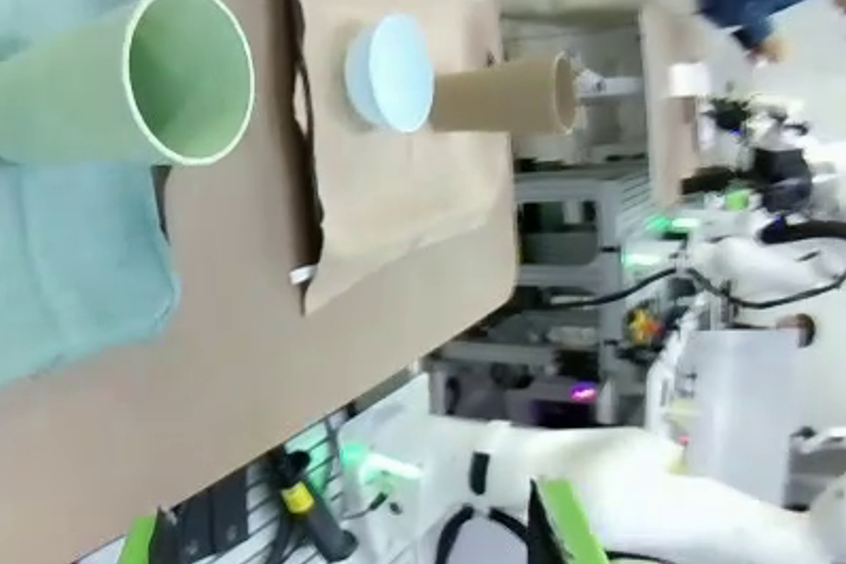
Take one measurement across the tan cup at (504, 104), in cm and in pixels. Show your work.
Real span ≈ 7.7 cm
Edge pixels: (504, 62), (504, 132)
Span in pixels = 132 − 62 = 70 px
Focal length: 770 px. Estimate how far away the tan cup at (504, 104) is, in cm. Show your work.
Distance from the camera = focal length × real span ÷ span in pixels = 770 × 7.7 ÷ 70 = 84.7 cm
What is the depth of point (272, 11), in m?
0.659
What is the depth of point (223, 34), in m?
0.388
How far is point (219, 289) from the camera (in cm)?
61.4
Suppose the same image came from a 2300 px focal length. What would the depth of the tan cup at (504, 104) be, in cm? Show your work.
Distance from the camera = focal length × real span ÷ span in pixels = 2300 × 7.7 ÷ 70 = 253.0 cm
